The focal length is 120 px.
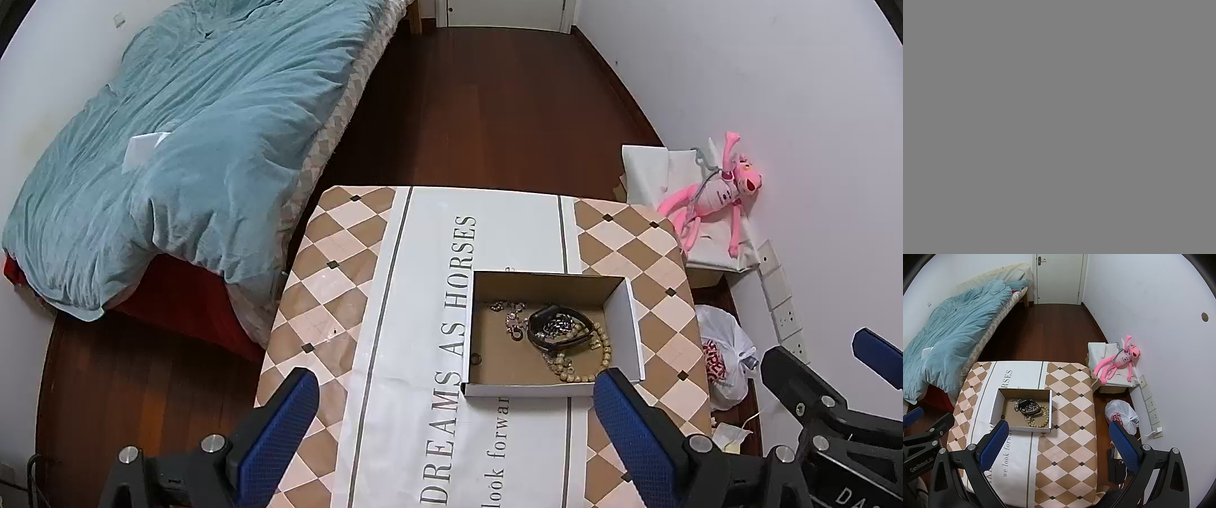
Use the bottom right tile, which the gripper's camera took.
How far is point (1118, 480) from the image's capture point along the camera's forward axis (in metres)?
0.57

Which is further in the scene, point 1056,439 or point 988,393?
point 988,393

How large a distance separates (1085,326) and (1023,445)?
5.467ft

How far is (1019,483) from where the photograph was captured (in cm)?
26.9

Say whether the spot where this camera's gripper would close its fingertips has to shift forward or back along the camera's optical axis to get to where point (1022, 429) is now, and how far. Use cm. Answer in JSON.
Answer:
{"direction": "forward", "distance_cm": 19.7}

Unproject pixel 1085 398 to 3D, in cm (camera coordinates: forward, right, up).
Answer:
(43.3, 9.9, -4.4)

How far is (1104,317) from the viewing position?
1195mm

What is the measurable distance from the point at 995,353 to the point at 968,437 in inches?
42.76

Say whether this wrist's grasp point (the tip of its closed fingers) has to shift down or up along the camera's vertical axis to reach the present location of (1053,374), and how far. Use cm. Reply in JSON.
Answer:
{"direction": "up", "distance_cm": 8.9}

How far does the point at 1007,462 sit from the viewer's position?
30.1cm

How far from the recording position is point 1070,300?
195.2 centimetres

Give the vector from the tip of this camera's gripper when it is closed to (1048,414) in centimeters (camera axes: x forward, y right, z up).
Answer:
(26.0, -3.5, -5.5)

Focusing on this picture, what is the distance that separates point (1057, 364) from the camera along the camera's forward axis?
1.696 ft

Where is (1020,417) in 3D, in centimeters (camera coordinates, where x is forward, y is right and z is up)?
(38.5, -12.8, -10.3)

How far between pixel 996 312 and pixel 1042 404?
85.1 cm

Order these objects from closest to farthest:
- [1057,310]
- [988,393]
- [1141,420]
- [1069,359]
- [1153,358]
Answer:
[988,393] < [1153,358] < [1141,420] < [1069,359] < [1057,310]

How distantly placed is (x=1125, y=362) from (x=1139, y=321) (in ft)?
1.15

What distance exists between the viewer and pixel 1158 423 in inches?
20.47

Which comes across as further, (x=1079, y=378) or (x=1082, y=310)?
(x=1082, y=310)

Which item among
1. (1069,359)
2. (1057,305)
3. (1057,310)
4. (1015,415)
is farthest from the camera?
(1057,305)

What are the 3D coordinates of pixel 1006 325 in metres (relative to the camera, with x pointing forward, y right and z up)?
(1.501, -0.771, 0.914)

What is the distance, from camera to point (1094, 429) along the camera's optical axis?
0.38 m

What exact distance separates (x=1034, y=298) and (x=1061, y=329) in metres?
1.16

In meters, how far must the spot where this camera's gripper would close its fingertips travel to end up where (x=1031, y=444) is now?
0.27

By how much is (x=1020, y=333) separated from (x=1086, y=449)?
147.8 centimetres

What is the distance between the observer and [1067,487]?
27.0 cm

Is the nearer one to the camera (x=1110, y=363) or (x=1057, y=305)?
(x=1110, y=363)
